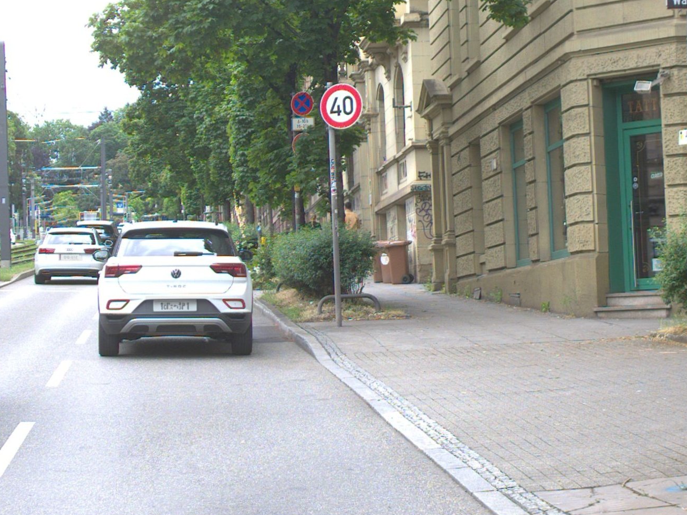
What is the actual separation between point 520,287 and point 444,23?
37.6 ft

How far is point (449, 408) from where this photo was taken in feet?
47.2

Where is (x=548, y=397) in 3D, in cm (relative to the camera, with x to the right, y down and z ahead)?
(168, 114, 1480)

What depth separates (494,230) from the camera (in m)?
31.6

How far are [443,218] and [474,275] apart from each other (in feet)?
18.3

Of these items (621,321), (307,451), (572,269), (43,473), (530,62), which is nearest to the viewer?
(43,473)

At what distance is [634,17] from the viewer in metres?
23.5

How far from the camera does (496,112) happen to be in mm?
30197

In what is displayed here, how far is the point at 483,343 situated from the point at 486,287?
445 inches

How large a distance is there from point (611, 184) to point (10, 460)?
13.3 meters

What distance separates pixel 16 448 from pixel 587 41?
44.5ft

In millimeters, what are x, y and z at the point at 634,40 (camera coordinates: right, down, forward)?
(3754, -2788, 23336)

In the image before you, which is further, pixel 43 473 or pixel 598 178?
pixel 598 178

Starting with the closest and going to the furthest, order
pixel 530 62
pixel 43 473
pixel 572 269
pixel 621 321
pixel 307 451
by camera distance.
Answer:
pixel 43 473, pixel 307 451, pixel 621 321, pixel 572 269, pixel 530 62

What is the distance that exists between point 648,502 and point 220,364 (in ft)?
34.3

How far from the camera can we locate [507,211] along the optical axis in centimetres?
2984

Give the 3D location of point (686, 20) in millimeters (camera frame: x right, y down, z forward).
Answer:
(4359, -2994, 23027)

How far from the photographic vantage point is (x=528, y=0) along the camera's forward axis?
23.9 metres

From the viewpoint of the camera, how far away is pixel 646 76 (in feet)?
76.9

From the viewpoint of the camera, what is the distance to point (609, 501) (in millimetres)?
9701

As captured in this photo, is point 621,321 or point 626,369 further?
point 621,321

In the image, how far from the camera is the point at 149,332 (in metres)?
19.6
